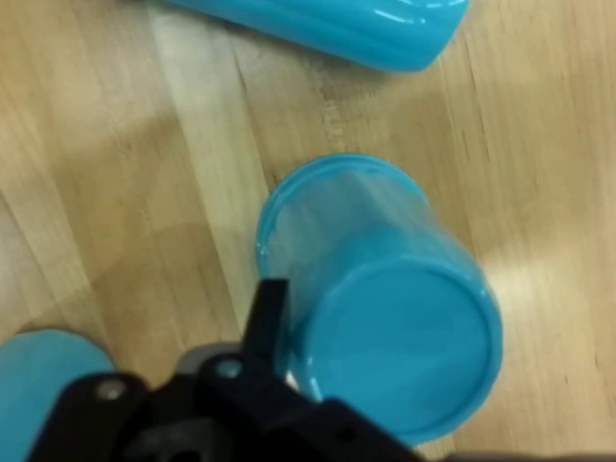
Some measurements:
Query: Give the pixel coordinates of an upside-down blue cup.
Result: 404,351
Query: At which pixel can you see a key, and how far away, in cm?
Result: I can't answer that: there isn't a key in the photo.
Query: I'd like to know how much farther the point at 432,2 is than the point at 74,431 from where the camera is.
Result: The gap is 11.2 centimeters.
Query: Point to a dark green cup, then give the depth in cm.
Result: This image doesn't seem to have a dark green cup in it.
